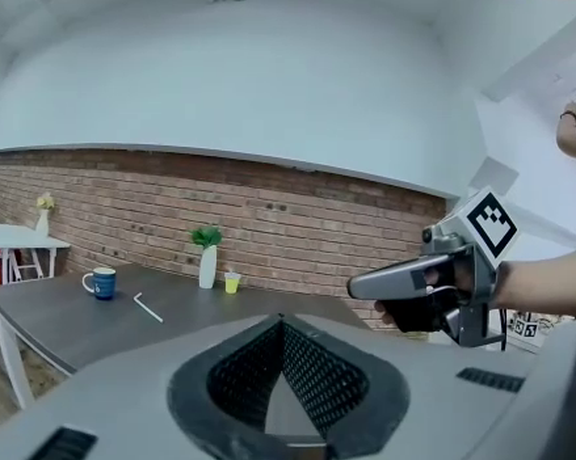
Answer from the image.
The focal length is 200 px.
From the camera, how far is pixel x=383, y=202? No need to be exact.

Roughly 112 cm from the viewpoint.

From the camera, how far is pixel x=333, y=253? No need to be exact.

Roughly 109 cm from the viewpoint.

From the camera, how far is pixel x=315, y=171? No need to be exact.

Roughly 110 cm from the viewpoint.

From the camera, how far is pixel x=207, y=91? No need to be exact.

Roughly 92 cm from the viewpoint.

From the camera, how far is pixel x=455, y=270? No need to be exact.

Roughly 16 cm from the viewpoint.

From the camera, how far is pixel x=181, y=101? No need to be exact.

Roughly 91 cm from the viewpoint.

